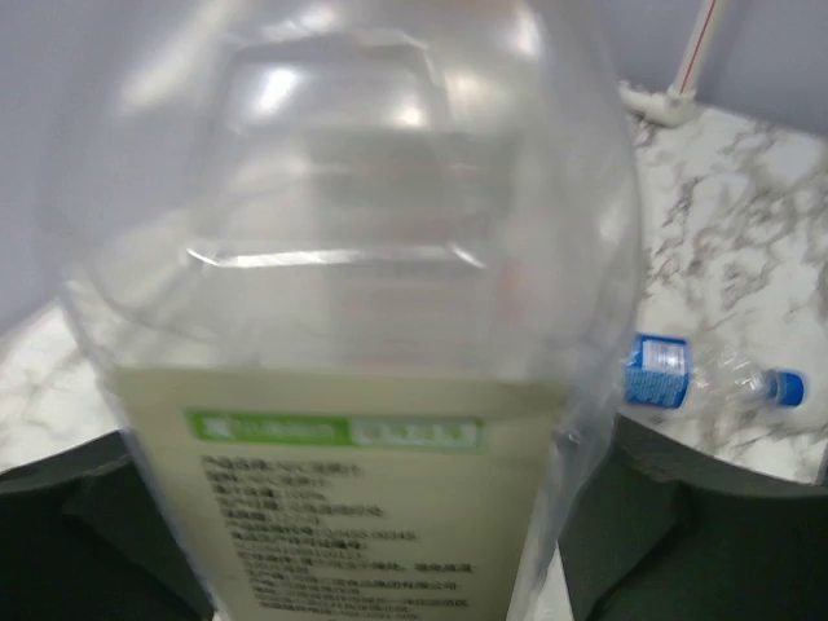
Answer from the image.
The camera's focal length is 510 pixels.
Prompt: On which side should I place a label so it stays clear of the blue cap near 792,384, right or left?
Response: Left.

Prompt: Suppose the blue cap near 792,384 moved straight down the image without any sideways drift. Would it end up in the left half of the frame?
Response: No.

